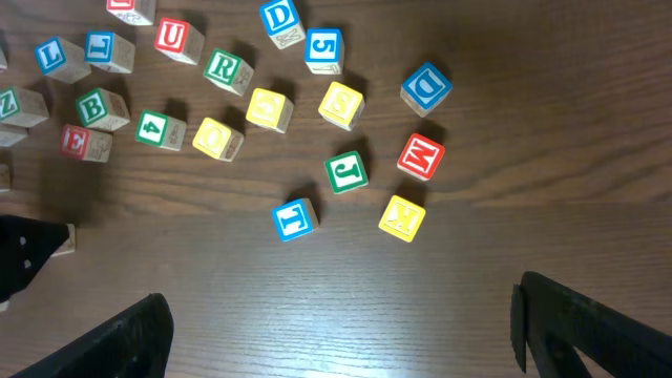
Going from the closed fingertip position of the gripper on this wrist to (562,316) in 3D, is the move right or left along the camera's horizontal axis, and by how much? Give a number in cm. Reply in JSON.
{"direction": "right", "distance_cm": 5.1}

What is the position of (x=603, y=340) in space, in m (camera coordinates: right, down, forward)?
(0.052, 0.029, 0.064)

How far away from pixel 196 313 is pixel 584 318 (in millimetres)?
345

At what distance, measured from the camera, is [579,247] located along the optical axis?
288 mm

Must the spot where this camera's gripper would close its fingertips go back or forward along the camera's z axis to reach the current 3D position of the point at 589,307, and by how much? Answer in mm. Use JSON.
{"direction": "back", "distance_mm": 25}

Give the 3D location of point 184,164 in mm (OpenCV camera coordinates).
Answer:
(-151, -23, 346)

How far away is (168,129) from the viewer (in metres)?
0.32

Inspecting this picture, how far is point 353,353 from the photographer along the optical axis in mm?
316

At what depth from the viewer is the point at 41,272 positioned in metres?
0.37

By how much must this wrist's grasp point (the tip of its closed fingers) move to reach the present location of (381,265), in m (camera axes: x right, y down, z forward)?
(0.045, 0.037, 0.219)

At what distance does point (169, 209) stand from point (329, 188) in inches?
6.57

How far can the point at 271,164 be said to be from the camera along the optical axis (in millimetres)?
332

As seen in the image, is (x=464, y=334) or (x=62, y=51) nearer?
(x=464, y=334)

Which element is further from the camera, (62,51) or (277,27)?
(62,51)

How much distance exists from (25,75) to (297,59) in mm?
313

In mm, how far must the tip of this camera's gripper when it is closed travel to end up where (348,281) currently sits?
230

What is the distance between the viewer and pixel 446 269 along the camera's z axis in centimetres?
30.5

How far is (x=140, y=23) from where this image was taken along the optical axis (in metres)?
0.35

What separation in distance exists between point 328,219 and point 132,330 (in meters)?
0.25

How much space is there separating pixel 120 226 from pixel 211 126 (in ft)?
0.51

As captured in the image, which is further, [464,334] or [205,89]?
[205,89]

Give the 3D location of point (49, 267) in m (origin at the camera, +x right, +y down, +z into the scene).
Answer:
(-0.309, 0.087, 0.369)

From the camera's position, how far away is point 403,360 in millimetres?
309

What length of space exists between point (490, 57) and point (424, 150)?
111 mm

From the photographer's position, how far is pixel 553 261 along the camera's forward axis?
0.29 m
